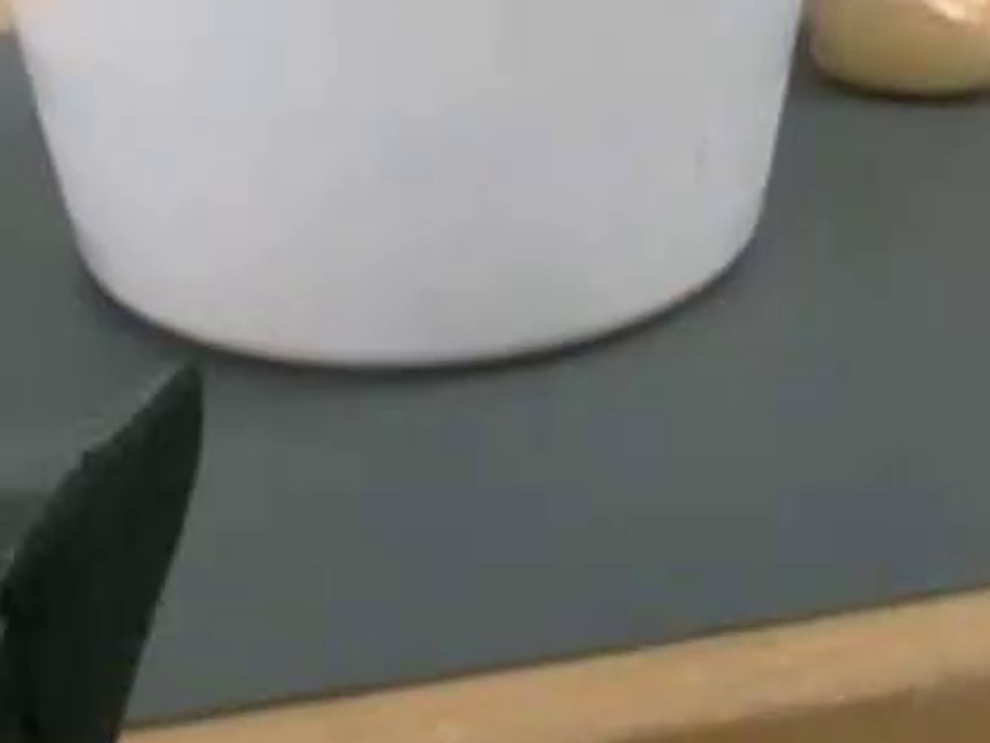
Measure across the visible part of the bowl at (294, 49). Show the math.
Real size ≈ 17.5 cm
Endpoints: (21, 53), (796, 43)
Size in the image = sqrt((796 - 21)^2 + (53 - 43)^2) = 775 px
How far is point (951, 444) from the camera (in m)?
0.234
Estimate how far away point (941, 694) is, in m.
0.192
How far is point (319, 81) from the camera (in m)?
0.215
